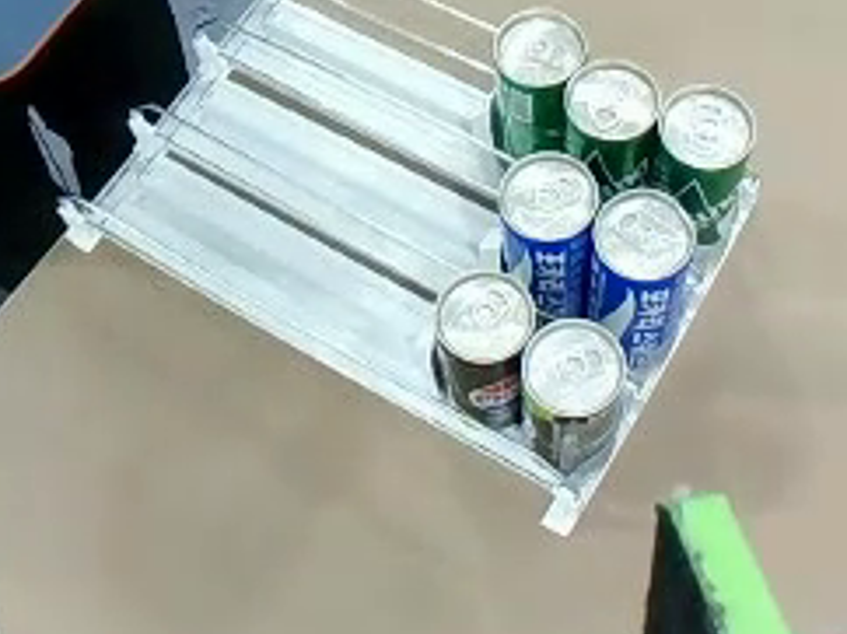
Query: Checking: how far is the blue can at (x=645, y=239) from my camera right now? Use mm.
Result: It's 618 mm away.
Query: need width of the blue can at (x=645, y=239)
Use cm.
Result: Maybe 4.8 cm.
